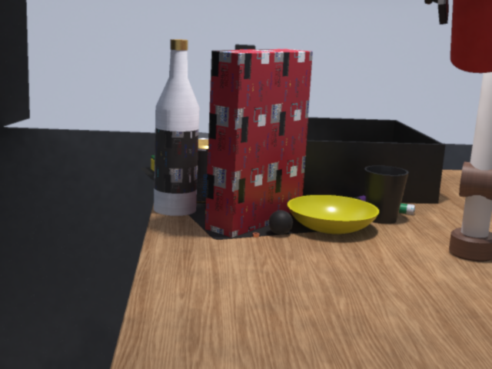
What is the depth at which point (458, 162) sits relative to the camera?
5.301 metres

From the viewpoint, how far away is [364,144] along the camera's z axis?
4.354 ft

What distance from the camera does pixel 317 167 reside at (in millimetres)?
1328

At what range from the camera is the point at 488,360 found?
0.753m

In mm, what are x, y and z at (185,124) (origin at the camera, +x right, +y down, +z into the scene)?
(-103, -103, 1175)

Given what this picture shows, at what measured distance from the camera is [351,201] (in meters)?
1.239

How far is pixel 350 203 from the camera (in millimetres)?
1239

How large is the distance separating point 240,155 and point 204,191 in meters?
0.219

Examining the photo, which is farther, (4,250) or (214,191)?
(4,250)

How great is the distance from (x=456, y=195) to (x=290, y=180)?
437mm

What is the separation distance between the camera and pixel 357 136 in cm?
162.7

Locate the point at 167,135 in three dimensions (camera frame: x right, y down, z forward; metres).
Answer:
(-0.133, -0.083, 1.178)

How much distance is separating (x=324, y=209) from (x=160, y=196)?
11.59 inches

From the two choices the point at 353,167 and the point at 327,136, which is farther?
the point at 327,136

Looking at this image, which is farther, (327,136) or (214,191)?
(327,136)

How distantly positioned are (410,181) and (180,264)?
0.570 meters

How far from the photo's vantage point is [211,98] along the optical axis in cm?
109.0
